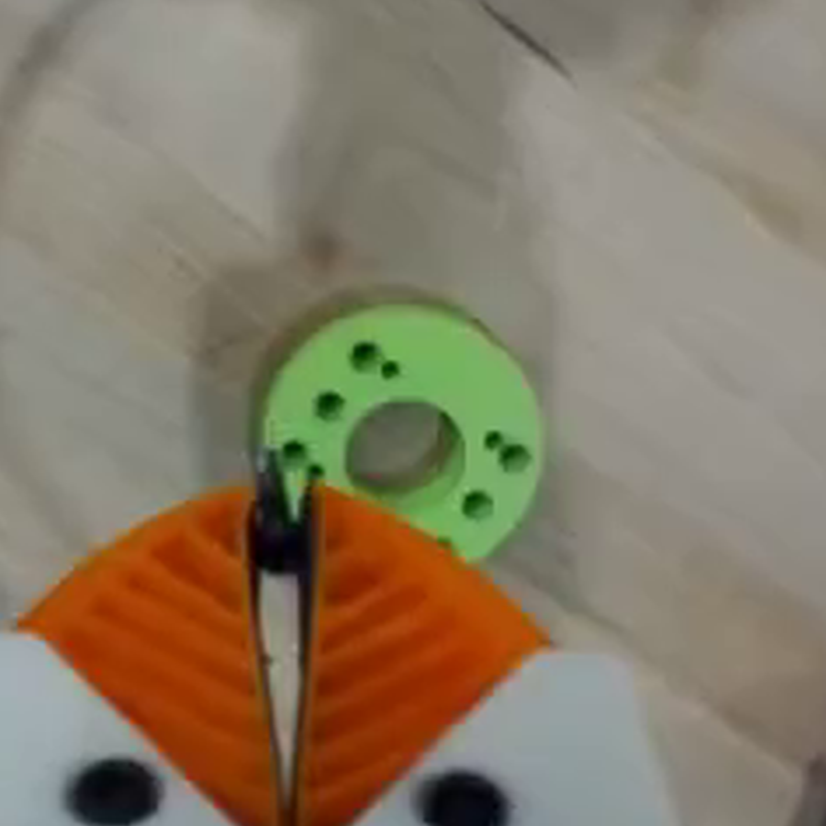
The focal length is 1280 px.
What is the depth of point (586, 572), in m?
0.43
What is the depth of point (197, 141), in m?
0.39
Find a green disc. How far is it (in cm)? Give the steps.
Position in the image: (400, 432)
Endpoints: (278, 368), (540, 465)
Apparent span = √((540 - 278)² + (465 - 368)²) = 279 px
Real span ≈ 8.8 cm
Depth = focal length × real span / apparent span = 1280 × 8.8 / 279 = 40.4 cm
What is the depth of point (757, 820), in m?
0.47
